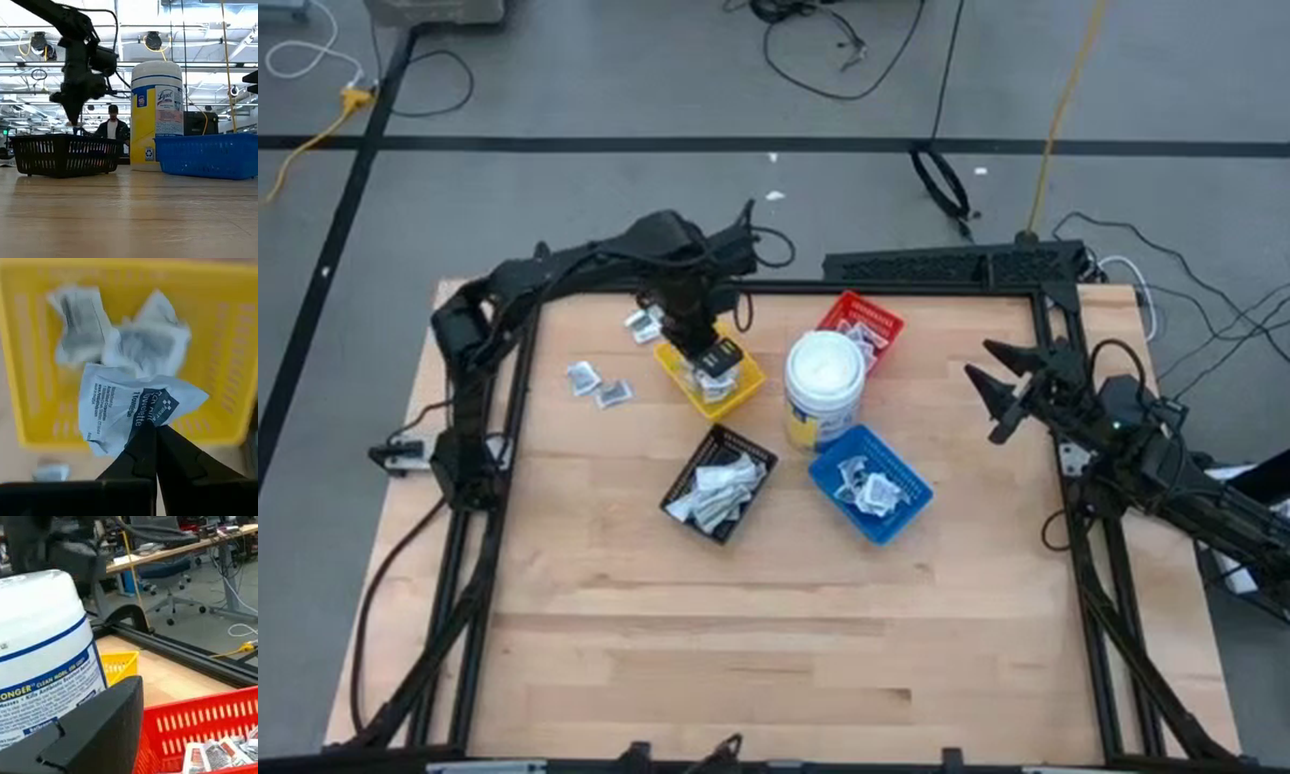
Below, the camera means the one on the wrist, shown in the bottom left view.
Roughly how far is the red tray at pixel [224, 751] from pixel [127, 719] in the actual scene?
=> 0.266 m
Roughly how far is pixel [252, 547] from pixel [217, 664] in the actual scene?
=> 3.850 m
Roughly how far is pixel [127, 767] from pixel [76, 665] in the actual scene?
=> 0.116 m
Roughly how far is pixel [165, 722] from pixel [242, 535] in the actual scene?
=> 2.416 m
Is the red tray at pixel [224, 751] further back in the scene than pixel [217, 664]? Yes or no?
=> no
